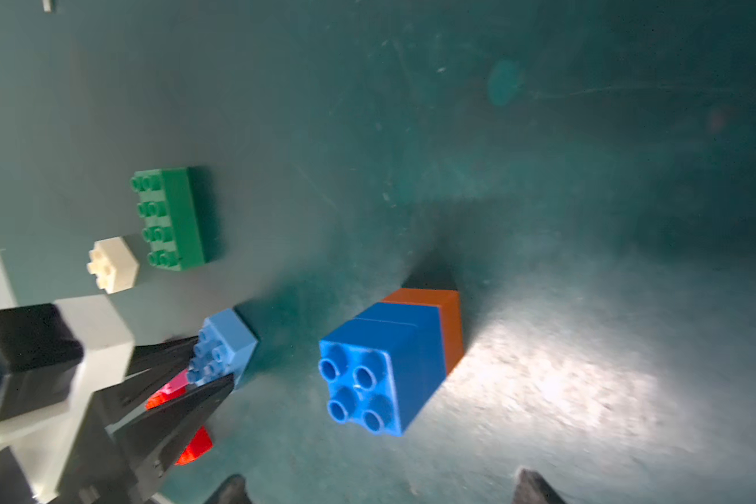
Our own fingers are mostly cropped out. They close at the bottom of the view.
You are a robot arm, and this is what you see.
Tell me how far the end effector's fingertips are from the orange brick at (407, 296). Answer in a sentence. That's about 0.094 meters.
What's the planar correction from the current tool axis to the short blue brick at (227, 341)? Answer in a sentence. It's 0.097 meters to the left and 0.061 meters down.
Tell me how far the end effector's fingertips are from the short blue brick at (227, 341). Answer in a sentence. That's about 0.188 meters.
